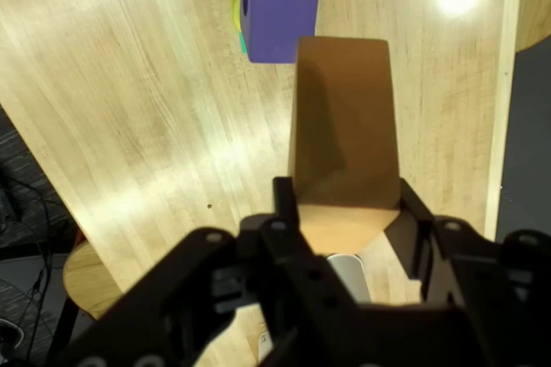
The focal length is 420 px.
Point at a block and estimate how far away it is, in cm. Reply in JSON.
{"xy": [343, 157], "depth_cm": 15.8}
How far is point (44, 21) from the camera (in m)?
0.433
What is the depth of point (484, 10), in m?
0.472
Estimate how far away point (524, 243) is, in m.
0.116
